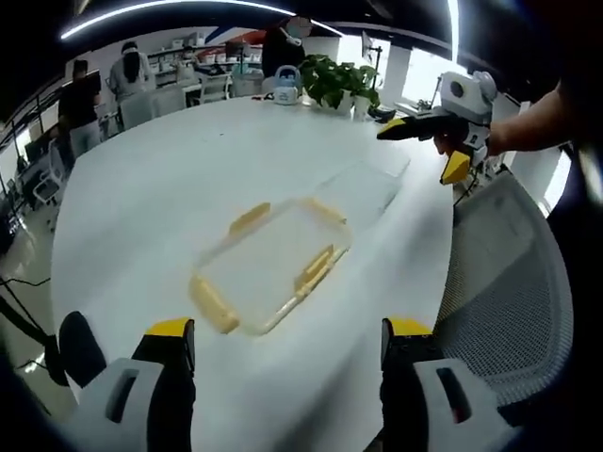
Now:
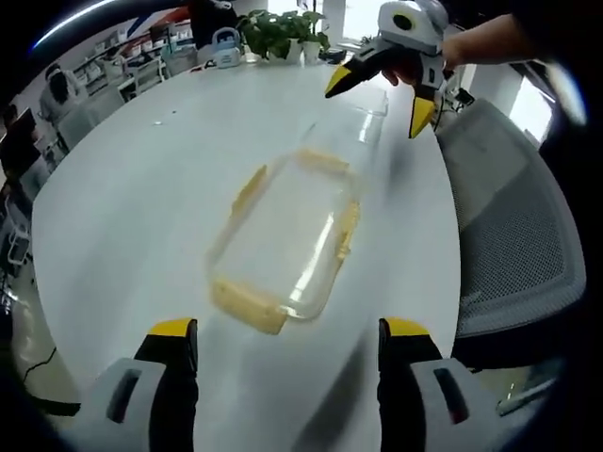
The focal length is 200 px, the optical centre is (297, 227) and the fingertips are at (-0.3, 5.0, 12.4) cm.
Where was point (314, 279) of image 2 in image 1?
[272, 304]
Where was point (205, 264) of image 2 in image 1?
[193, 264]
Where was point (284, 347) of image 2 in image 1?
[229, 348]
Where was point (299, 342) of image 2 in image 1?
[240, 348]
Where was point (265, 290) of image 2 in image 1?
[229, 299]
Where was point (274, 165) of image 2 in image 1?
[279, 205]
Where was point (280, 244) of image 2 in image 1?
[256, 269]
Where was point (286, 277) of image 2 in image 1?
[251, 297]
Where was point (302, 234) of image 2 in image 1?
[278, 268]
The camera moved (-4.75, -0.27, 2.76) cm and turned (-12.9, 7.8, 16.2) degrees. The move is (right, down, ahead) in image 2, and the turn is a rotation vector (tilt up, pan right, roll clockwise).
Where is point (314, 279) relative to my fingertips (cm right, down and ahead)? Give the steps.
Same point in image 1: (272, 304)
Lens distortion: small
With the camera's turn undone = (272, 304) rotated by (12.9, -7.8, -16.2) degrees = (262, 265)
Shift in x = 262 - 314 = -52 px
Pixels from centre = 262 - 297 = -35 px
Depth = (focal length * move right - pixels from centre * move ahead) / shift = (200 * (-4.75) - (-35) * 2.76) / (-52) = (-950 - (-96.6)) / (-52) = -853.4 / (-52) = 16.4 cm
Right of the camera = (x - centre x) * depth / focal length = (314 - 297) * 16.4 / 200 = 1.4 cm
Down from the camera = (y - centre y) * depth / focal length = (279 - 227) * 16.4 / 200 = 4.3 cm
From the fingertips = (right, down, depth) - fingertips = (1.4, 4.3, 16.4) - (-0.3, 5.0, 12.4) = (1.7, -0.7, 4.0) cm
Between the fingers? no
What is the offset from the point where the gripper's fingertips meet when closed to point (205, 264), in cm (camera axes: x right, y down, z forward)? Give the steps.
Same point in image 1: (193, 264)
Lens distortion: too large to triangulate
Depth by eye: about 16.6 cm
Right of the camera: about -8.3 cm
Down from the camera: about 3.3 cm
From the fingertips = (right, down, depth) - fingertips = (-8.3, 3.3, 16.6) - (-0.3, 5.0, 12.4) = (-8.0, -1.7, 4.2) cm
Between the fingers? no
